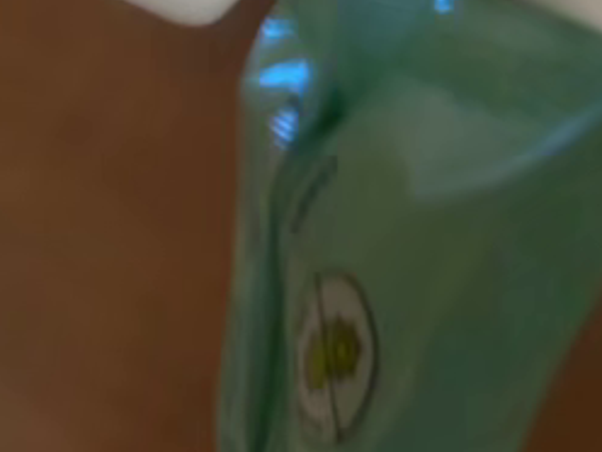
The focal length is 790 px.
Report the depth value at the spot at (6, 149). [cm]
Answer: 34.3 cm
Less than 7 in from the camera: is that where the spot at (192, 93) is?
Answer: no
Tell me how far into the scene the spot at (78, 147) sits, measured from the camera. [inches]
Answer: 14.0 in
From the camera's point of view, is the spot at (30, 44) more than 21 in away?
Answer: no
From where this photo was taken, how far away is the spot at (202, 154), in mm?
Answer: 375 mm
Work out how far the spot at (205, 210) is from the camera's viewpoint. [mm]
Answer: 374 mm
